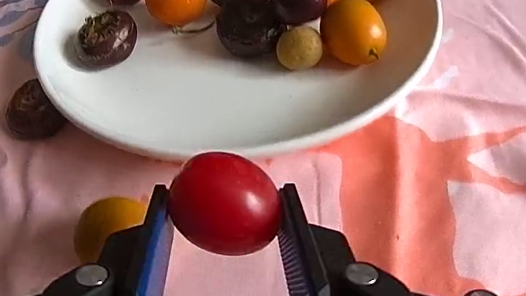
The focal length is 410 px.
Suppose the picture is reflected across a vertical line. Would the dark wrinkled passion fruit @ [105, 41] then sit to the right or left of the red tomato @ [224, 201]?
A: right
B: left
A
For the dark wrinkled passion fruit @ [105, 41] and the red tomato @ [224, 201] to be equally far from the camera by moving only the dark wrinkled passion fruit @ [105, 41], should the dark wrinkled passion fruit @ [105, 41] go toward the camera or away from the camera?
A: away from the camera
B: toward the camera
B
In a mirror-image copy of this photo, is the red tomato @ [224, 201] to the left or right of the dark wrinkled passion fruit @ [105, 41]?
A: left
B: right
A
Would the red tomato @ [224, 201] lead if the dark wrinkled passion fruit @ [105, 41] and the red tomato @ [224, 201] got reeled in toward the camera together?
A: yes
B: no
A
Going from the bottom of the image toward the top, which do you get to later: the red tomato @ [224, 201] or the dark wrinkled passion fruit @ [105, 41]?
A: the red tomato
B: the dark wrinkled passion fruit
B
